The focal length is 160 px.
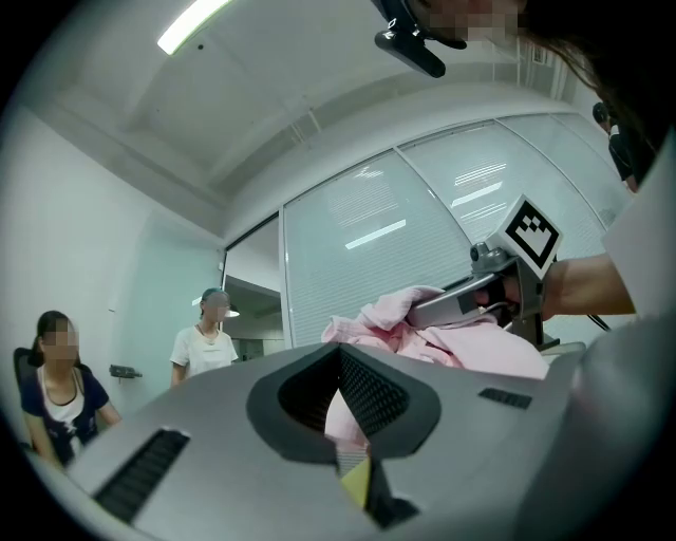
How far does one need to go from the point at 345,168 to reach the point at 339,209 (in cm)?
42.6

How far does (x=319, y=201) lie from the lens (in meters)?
1.175

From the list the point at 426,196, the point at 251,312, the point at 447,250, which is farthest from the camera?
the point at 251,312

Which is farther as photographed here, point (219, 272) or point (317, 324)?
point (219, 272)

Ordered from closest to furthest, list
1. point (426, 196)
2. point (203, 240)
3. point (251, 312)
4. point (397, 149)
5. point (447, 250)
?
point (447, 250)
point (426, 196)
point (397, 149)
point (203, 240)
point (251, 312)

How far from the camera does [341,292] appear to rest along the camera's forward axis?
2.772ft

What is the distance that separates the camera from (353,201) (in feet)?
3.371

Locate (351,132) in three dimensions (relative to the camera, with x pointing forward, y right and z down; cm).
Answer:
(138.0, 12.3, -141.7)

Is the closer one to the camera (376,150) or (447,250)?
(447,250)

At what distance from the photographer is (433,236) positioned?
2.375ft

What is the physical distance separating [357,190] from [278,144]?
1.715 metres

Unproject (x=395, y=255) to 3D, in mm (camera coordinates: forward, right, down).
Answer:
(782, 285, -62)

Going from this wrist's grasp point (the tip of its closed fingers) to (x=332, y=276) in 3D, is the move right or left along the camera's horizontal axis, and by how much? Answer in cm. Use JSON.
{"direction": "left", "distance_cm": 4.9}

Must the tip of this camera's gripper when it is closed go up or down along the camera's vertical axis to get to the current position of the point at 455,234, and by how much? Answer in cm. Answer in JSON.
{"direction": "up", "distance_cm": 21.7}

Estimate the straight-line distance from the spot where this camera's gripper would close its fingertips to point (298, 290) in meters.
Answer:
0.906

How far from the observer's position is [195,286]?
1211mm

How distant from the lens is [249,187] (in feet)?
6.477

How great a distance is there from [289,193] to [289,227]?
1.390 ft

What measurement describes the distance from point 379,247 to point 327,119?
76.14 inches

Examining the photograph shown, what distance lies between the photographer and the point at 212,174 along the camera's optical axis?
1.716 metres

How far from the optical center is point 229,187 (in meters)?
2.061

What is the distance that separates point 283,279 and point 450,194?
3.774 ft

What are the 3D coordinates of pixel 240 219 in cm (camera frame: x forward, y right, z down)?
(172.5, -121.2, -58.9)

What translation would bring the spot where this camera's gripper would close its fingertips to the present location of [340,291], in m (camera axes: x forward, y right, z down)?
(0.741, -0.002, 0.075)

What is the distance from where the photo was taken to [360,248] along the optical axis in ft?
2.896

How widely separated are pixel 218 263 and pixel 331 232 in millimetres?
1402

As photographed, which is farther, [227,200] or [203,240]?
[227,200]
